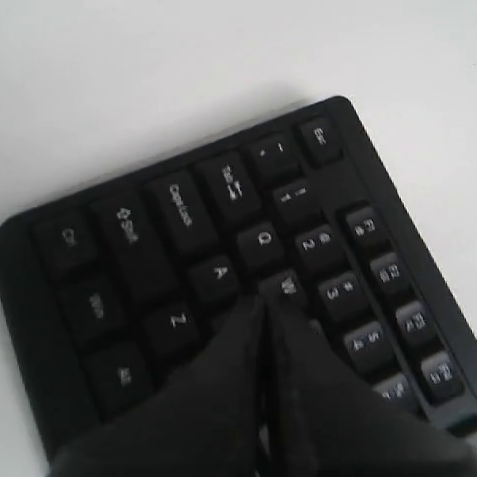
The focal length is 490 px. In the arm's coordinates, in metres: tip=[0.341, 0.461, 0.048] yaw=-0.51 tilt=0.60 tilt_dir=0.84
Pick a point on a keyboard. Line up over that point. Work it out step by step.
Keyboard: pixel (118, 273)
Where the gripper would land: (234, 348)
Gap right in the image ≈ -0.041 m
Gap up in the image ≈ 0.024 m
Image right, in the arm's axes = (cos(yaw), sin(yaw)) = (cos(-0.51), sin(-0.51)) = (0.873, -0.488)
Image up, in the arm's axes = (-sin(yaw), cos(yaw)) = (0.488, 0.873)
Move = gap right · image right + gap up · image up = -0.041 · (0.873, -0.488) + 0.024 · (0.488, 0.873) = (-0.024, 0.041) m
New position = tip + move = (0.341, 0.461) + (-0.024, 0.041) = (0.317, 0.502) m
Length of the move = √((-0.024)² + 0.041²) = 0.048 m
Lined up before moving (within 0.02 m)? 0.048 ≥ 0.02, so no
